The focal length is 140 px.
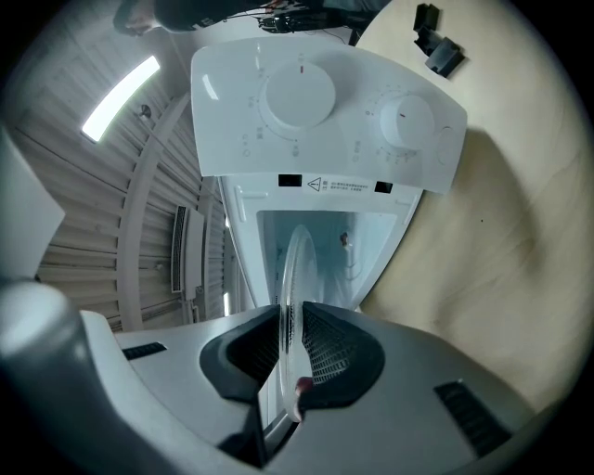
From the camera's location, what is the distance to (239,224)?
152mm

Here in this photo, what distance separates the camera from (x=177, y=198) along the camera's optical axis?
2135 millimetres

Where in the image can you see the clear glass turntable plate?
[299,264]

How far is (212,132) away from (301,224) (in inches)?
15.70

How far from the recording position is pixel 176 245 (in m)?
1.893

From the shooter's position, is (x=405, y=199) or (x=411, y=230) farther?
(x=411, y=230)

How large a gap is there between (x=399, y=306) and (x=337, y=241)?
227 mm

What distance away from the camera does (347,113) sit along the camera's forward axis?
0.232ft

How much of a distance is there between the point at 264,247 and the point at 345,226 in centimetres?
22.9

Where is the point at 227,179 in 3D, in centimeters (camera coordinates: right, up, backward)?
(-6.5, 5.4, -12.1)

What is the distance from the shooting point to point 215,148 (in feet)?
0.263

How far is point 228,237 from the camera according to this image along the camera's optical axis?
152.70 inches

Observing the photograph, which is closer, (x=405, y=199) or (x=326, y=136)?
(x=326, y=136)

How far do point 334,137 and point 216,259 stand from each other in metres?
4.040

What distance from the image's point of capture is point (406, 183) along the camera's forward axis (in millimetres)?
100

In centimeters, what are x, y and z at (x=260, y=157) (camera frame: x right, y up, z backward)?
(-2.4, 5.4, -8.8)

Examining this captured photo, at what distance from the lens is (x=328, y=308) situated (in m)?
0.096

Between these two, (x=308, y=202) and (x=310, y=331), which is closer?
(x=310, y=331)
